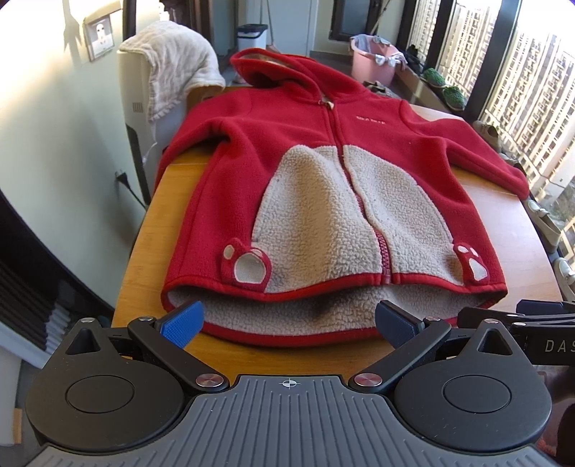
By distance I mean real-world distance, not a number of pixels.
Point (246, 215) lies at a distance from point (129, 338) of about 7 in.
Between point (129, 338) and point (377, 207), the greater distance from the camera belongs to point (377, 207).
Looking through the camera, point (261, 133) is about 12 in away.
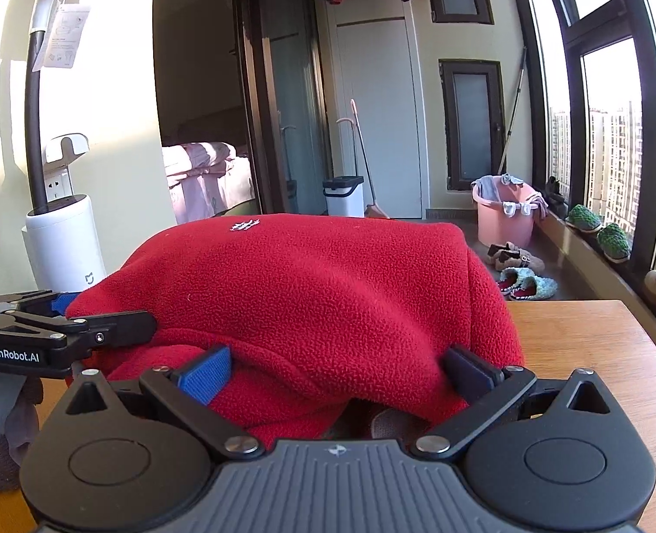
Point (452, 363) lies at a distance from point (531, 258) of about 61 in.
Between point (531, 258) and point (120, 296), the greater distance from the camera belongs to point (531, 258).
Looking through the camera, point (524, 46) is about 59 in away.
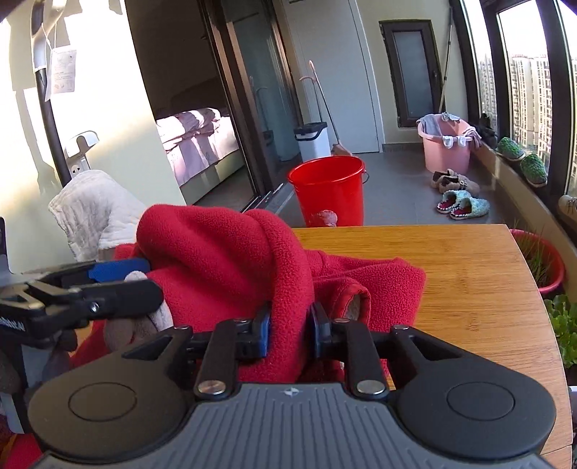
Point (212, 188) lies at a distance from point (459, 76) of about 88 in.
Between point (487, 301) and point (299, 191), the greater distance from the camera belongs to point (299, 191).
Looking through the camera, point (160, 56) is about 51 in away.
